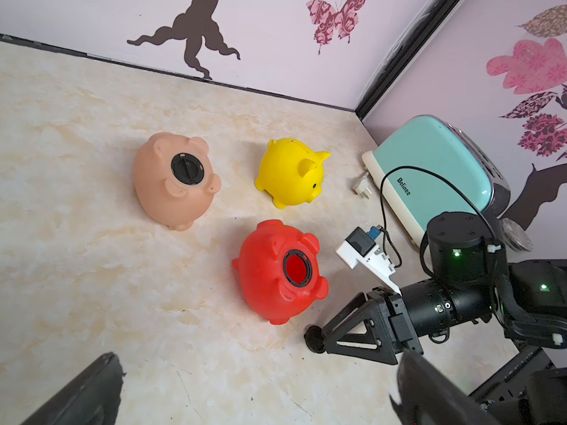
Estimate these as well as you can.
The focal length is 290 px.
Which of these two is further from the camera: the peach pig at <160, 198>, the yellow pig at <286, 170>?
Answer:
yellow pig
Which of these two is further from the camera: the black stopper at <187, 169>, pixel <343, 381>?
Answer:
pixel <343, 381>
Which of these two is further from the camera: pixel <127, 293>, pixel <408, 173>?
Answer:
pixel <408, 173>
